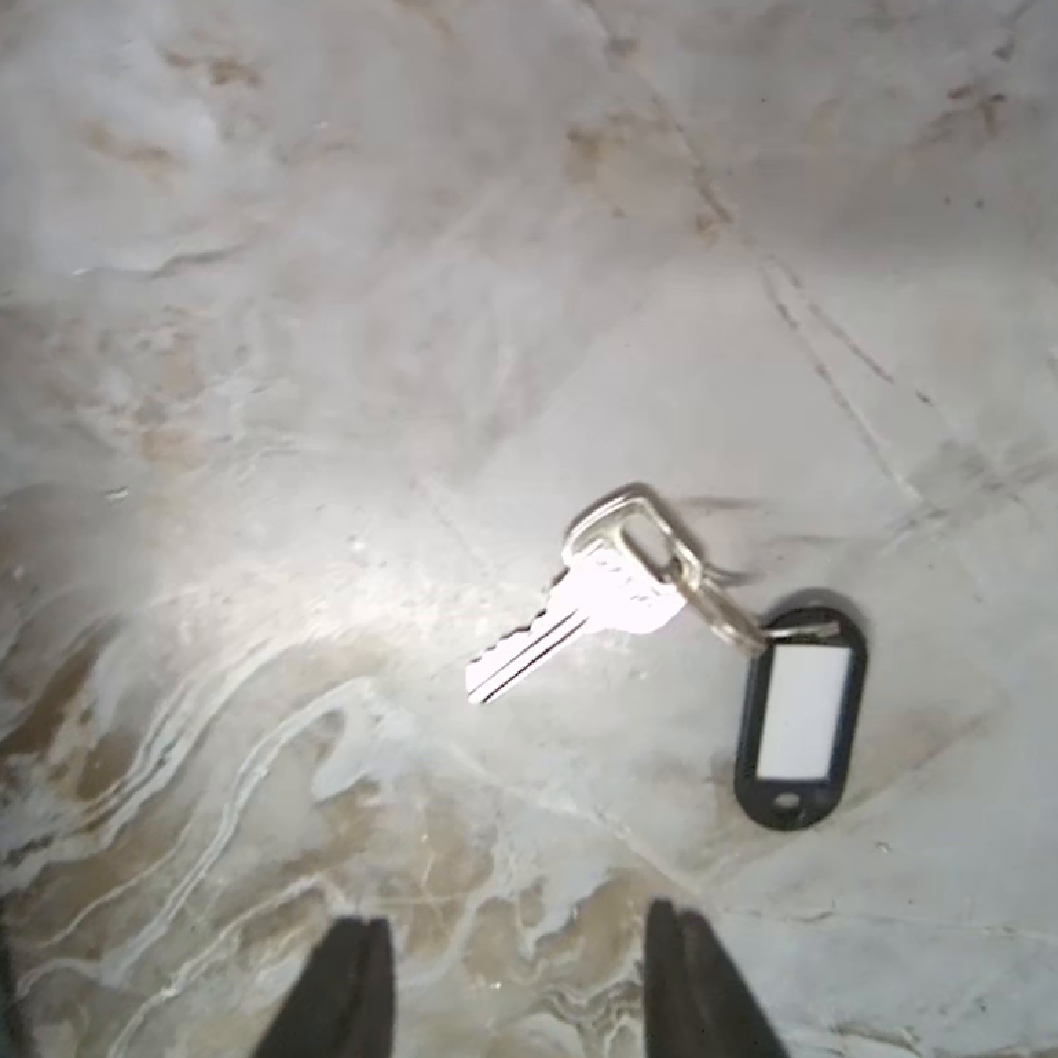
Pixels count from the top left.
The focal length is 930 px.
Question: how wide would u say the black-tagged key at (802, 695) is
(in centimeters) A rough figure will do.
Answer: About 2 cm

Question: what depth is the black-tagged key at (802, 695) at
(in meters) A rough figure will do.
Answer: About 0.18 m

